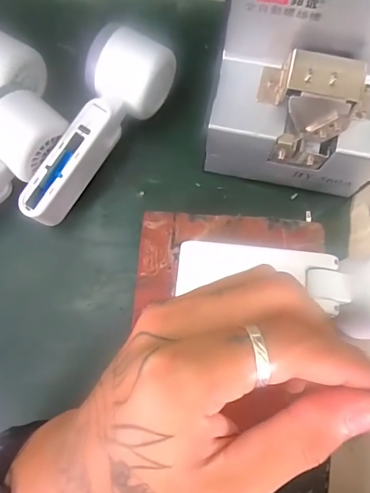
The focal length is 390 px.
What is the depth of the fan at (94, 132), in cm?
31.0
